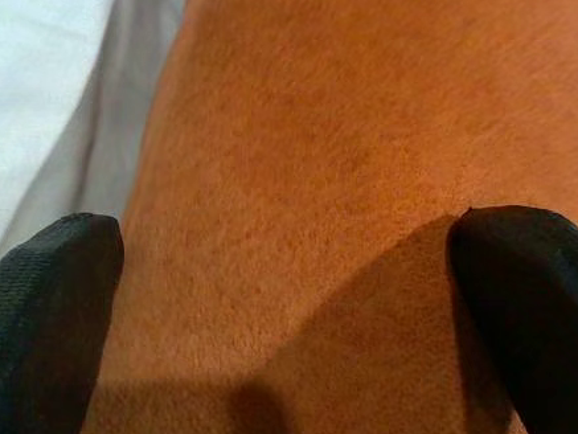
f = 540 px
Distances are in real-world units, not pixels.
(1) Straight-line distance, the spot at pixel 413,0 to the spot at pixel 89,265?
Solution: 9.1 cm
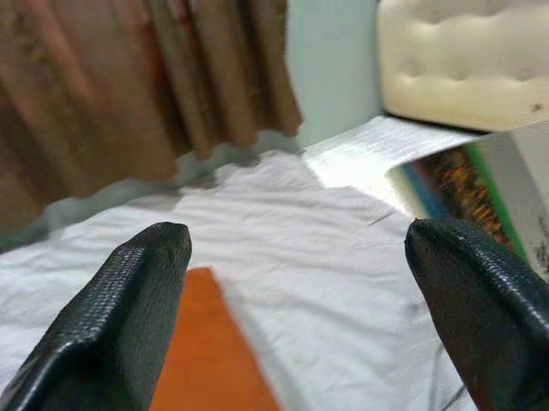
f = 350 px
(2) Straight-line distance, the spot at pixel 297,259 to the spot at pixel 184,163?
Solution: 53.1 cm
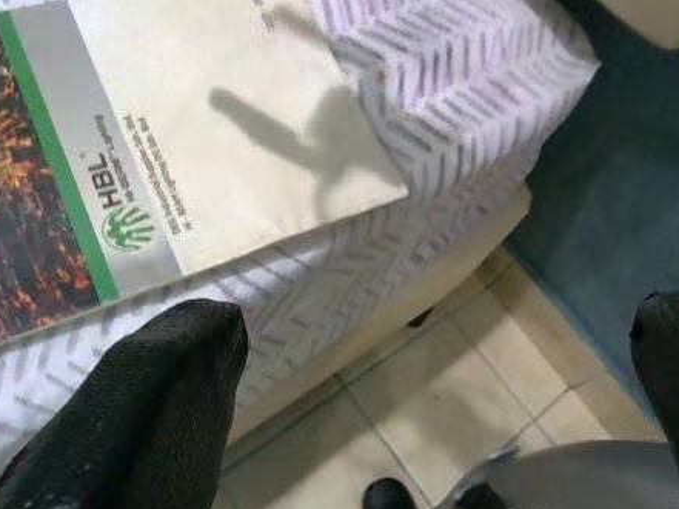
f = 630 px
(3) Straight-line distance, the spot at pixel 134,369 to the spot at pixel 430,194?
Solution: 35.6 cm
